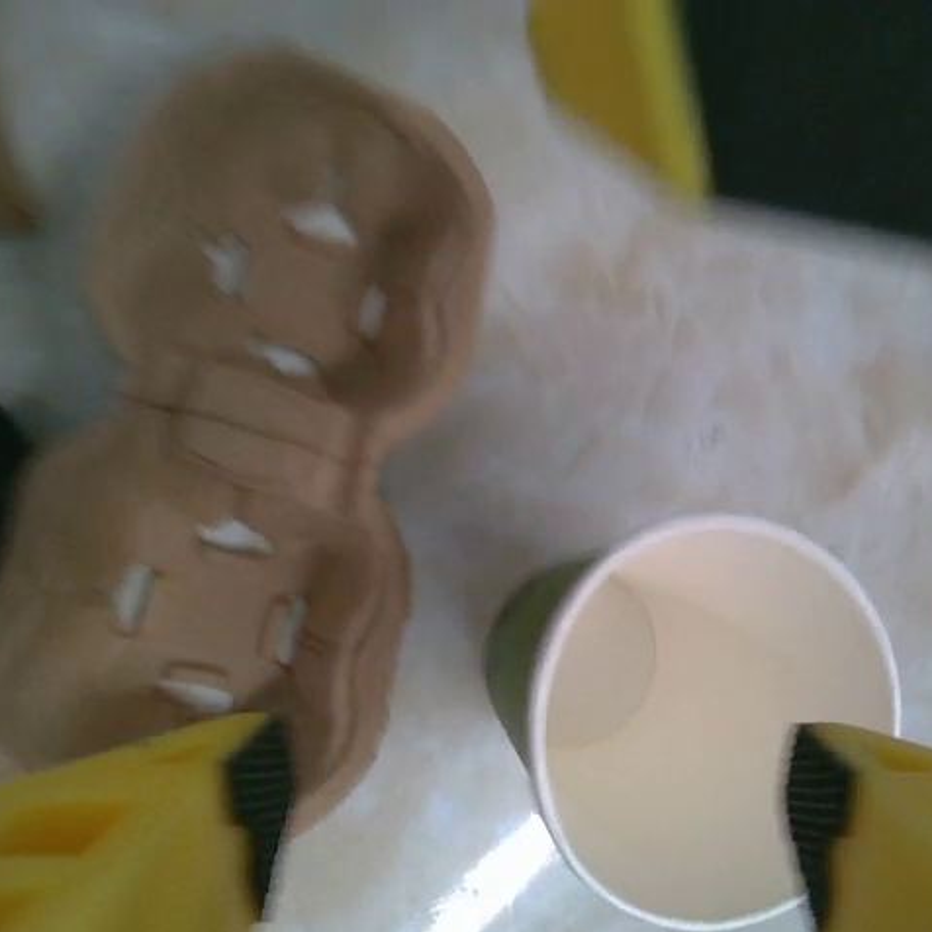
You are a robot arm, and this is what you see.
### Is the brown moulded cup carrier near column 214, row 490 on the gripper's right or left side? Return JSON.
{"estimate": "left"}

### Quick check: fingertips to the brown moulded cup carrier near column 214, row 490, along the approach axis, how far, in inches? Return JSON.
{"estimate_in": 5.2}

